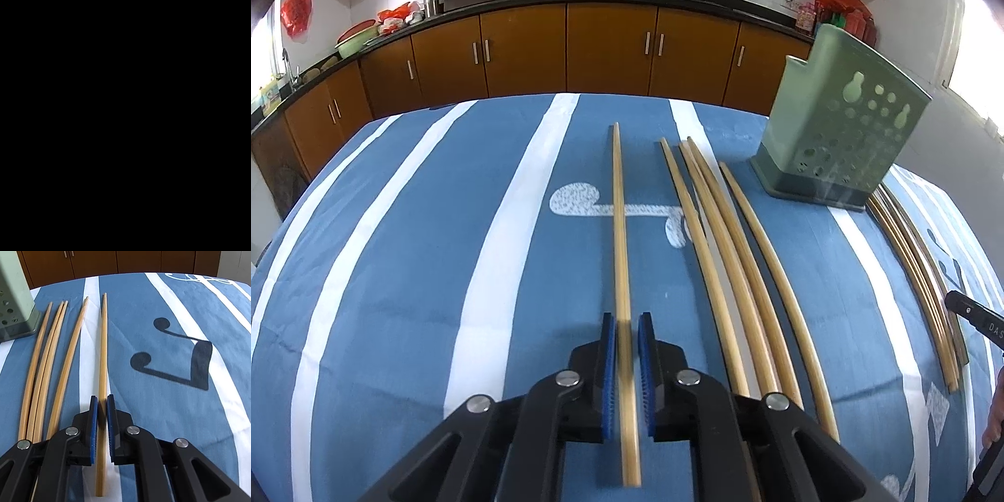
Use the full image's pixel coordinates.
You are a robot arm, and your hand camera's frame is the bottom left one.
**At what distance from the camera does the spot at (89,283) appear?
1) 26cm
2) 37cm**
1) 26cm

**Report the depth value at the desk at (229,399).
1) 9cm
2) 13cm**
2) 13cm

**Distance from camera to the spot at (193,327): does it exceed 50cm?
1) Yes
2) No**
2) No

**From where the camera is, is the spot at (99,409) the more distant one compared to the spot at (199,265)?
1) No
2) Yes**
1) No

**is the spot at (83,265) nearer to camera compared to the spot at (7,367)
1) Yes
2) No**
2) No

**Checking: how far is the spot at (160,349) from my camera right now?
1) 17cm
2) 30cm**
1) 17cm

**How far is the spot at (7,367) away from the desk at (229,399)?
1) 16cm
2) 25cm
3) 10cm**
2) 25cm

